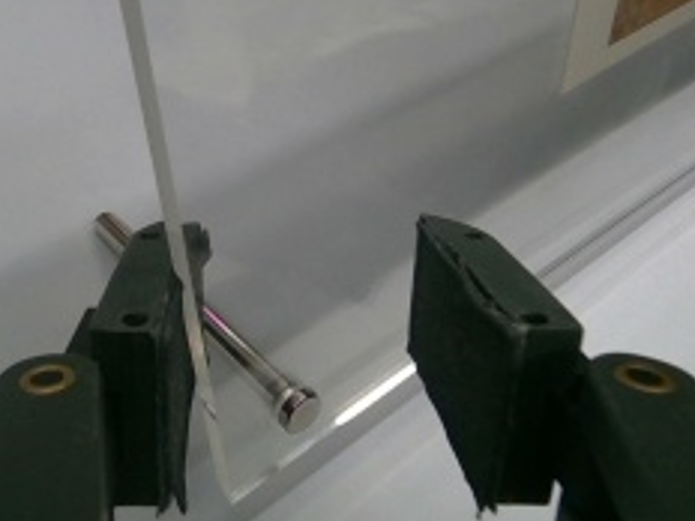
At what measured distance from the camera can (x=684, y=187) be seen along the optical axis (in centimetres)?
20.9

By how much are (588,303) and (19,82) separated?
0.15m

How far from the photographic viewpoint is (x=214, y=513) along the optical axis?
0.12 meters

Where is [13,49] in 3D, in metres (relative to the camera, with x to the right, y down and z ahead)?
(-0.088, -0.056, 0.158)

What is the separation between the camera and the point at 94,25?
17.0 cm

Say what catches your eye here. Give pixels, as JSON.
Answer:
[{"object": "metal standoff pin", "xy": [235, 354]}]

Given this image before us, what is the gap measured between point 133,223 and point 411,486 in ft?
0.27

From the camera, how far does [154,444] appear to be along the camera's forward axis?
0.07 meters

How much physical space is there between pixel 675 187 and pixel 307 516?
0.15m

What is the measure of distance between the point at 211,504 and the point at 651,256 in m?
0.14

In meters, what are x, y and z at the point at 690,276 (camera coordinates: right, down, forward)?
(0.090, 0.004, 0.191)

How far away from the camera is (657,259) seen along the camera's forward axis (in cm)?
19.0

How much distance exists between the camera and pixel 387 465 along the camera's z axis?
0.447 ft

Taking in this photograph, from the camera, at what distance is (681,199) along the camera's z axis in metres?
0.21

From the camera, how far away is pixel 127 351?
0.07 meters
